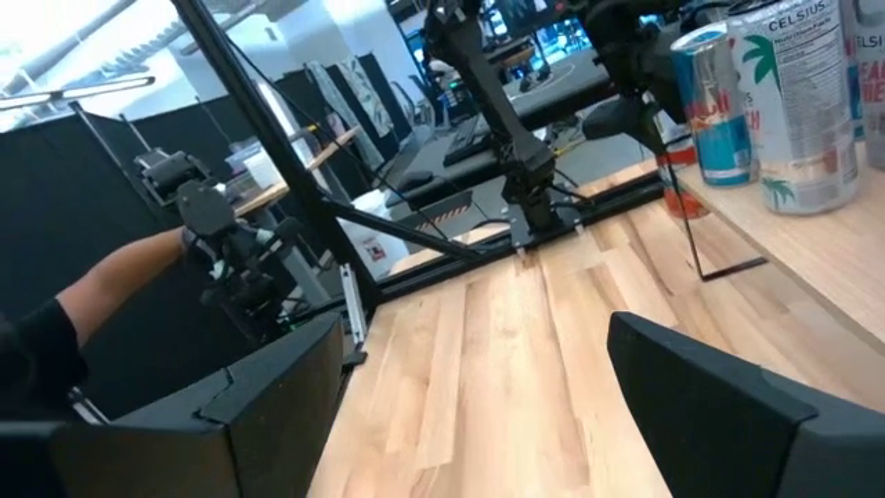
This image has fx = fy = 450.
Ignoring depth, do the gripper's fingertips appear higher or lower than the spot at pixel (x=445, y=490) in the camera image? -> higher
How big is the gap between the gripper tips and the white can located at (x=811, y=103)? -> 31.1 centimetres
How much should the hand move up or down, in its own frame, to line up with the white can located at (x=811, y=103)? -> up by 4.6 centimetres
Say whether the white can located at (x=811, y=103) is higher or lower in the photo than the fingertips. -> higher
